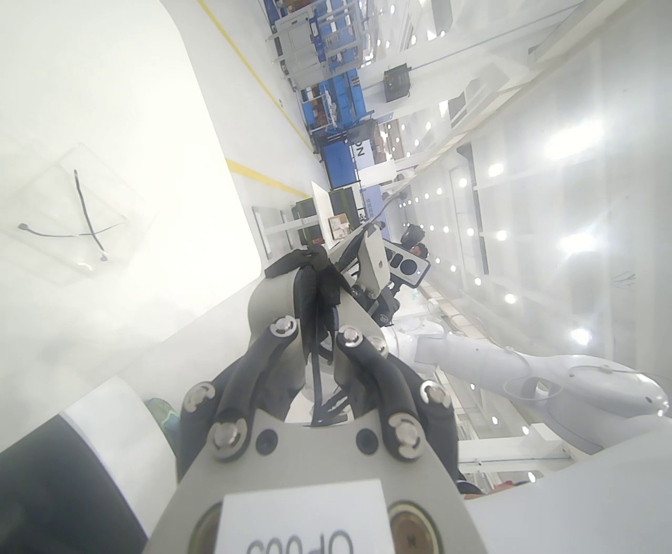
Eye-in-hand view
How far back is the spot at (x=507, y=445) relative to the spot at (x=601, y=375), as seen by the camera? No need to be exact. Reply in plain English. I'd say 3.9 m.
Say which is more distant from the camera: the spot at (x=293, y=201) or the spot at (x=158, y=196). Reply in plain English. The spot at (x=293, y=201), it's more distant.
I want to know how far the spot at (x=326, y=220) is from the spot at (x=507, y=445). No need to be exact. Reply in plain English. 5.3 m
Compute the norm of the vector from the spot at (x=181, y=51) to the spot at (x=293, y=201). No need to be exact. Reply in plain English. About 2.9 m.
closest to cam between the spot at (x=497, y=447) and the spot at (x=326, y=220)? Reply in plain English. The spot at (x=326, y=220) is nearer.
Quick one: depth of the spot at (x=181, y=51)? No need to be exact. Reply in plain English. It's 0.5 m away.
